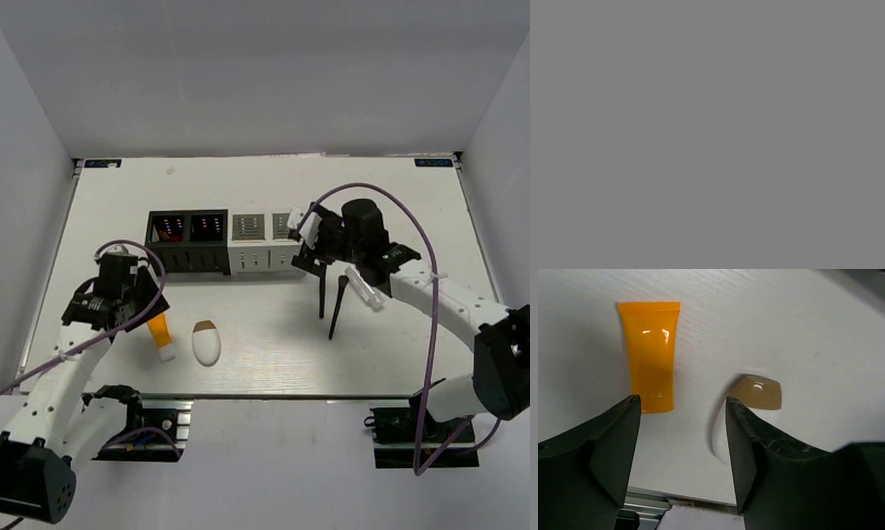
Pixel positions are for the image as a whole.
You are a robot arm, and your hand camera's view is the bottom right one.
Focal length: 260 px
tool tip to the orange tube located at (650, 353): 0.07 meters
